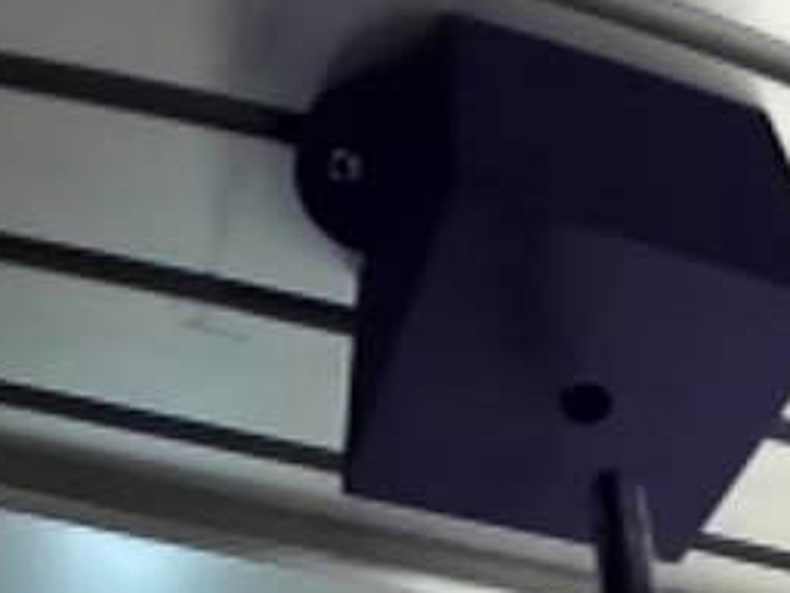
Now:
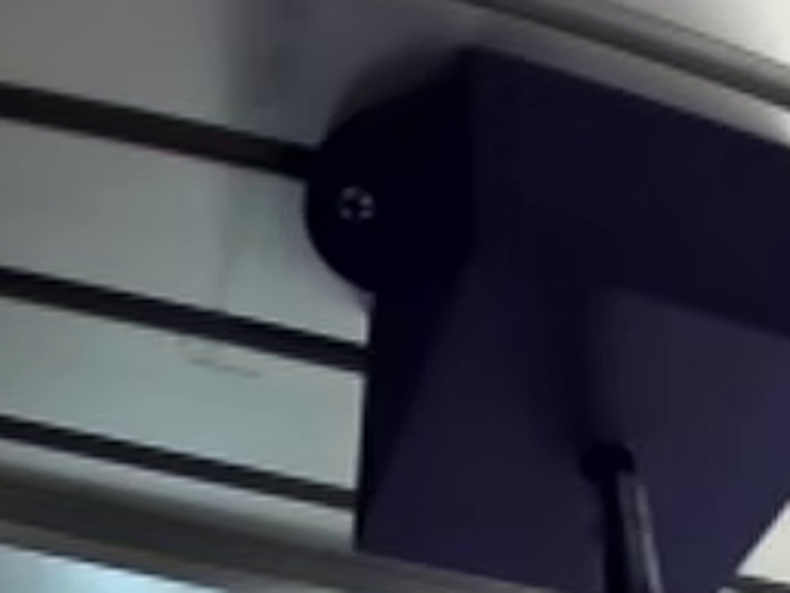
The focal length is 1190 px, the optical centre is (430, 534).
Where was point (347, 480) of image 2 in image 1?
[335, 442]
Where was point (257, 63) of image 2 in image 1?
[248, 31]
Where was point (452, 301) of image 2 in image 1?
[432, 242]
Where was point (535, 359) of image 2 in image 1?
[513, 300]
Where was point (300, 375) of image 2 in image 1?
[290, 337]
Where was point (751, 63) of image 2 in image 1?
[720, 28]
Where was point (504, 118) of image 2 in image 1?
[483, 78]
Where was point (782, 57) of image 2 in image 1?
[750, 22]
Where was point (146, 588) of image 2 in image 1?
[142, 553]
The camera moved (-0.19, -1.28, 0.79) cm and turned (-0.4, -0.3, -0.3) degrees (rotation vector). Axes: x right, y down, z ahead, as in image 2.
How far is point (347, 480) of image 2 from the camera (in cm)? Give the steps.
Match in image 1: (335, 442)
Lens distortion: small
Without the rotation = (335, 442) rotated by (0.4, 0.3, 0.3) degrees = (342, 433)
Disparity in y = 433 − 480 = -47 px
Pixels from centre = 433 − 534 = -101 px
Depth = (focal length × move down − pixels from centre × move ahead) / disparity = (1190 × (-1.28) − (-101) × 0.79) / (-47) = (-1523.2 − (-79.79)) / (-47) = -1443.41 / (-47) = 30.7 cm
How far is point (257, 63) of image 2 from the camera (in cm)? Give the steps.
Match in image 1: (248, 31)
Lens distortion: too large to triangulate
Depth by eye ≈ 22.2 cm
